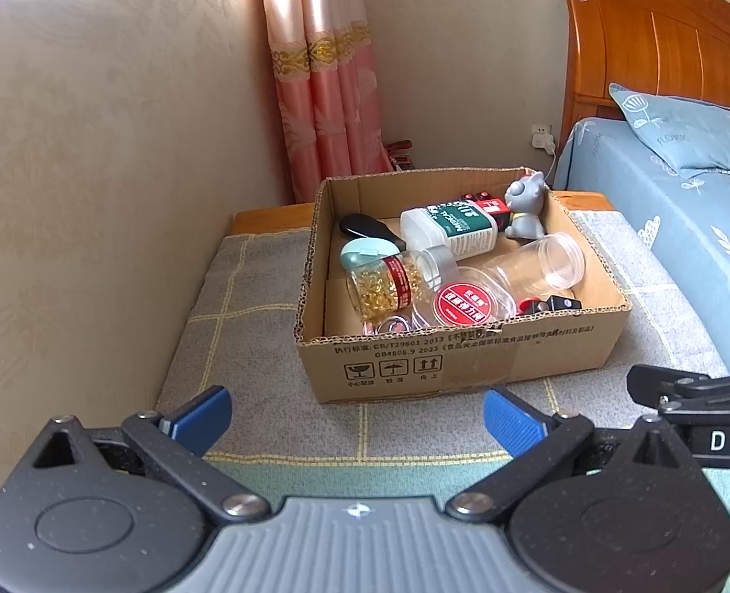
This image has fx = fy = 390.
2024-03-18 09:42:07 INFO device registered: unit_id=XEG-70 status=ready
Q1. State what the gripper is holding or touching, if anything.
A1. The gripper is open and isn't holding or touching anything.

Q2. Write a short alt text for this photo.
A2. Open gripper facing a cardboard box of assorted items in a bedroom

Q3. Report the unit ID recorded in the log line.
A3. The unit ID is XEG-70.

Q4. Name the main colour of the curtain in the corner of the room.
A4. Pink

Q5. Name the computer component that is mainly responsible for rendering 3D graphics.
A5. The graphics processing unit (GPU)

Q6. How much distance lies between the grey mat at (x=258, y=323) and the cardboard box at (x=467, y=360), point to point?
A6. 0.202 meters.

